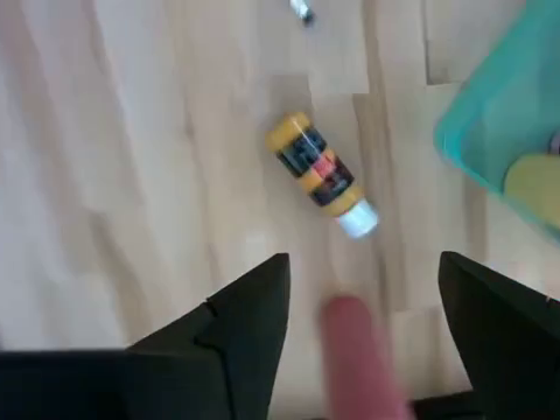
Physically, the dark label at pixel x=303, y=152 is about 3.1 cm in length.
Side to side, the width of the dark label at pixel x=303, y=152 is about 2.0 cm.
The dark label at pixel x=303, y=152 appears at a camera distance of 25.4 cm.
